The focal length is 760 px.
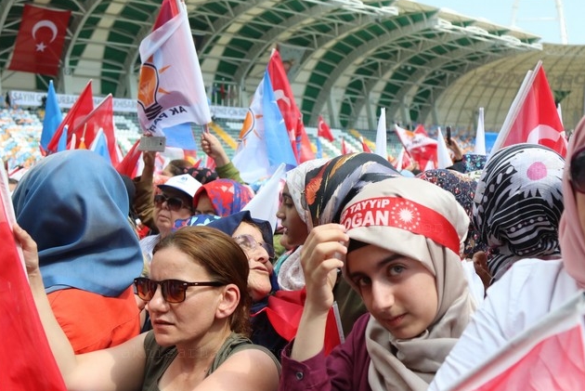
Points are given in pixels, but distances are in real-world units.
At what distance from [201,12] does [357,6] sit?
17.4 ft

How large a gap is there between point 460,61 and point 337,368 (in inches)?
1402

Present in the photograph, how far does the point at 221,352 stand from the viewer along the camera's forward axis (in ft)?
6.14

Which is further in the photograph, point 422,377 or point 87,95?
point 87,95

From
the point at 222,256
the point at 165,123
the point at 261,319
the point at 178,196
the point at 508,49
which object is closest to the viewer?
the point at 222,256

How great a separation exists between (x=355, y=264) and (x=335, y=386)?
0.28 m

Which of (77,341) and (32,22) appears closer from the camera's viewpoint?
(77,341)

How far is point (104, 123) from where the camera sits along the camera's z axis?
6396 millimetres

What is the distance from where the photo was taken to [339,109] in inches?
1384

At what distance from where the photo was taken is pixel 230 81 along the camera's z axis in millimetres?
29888

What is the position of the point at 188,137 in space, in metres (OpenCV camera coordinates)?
(-0.62, -0.35, 4.55)

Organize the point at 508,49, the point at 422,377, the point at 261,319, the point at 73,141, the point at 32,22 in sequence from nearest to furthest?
the point at 422,377 < the point at 261,319 < the point at 73,141 < the point at 32,22 < the point at 508,49

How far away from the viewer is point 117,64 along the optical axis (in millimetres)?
26602

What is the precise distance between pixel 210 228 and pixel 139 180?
7.36ft

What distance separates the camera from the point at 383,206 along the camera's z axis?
4.94ft

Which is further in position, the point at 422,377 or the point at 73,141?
the point at 73,141

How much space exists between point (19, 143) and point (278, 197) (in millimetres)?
16933

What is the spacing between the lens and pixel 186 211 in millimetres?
3753

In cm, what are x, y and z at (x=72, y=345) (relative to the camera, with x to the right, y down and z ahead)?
(-59, 40, 202)

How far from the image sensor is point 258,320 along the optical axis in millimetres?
2269

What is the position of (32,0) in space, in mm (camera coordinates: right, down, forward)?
(-7832, -5885, 22803)

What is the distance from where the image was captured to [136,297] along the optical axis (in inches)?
96.9

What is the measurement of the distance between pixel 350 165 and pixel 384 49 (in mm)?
31381
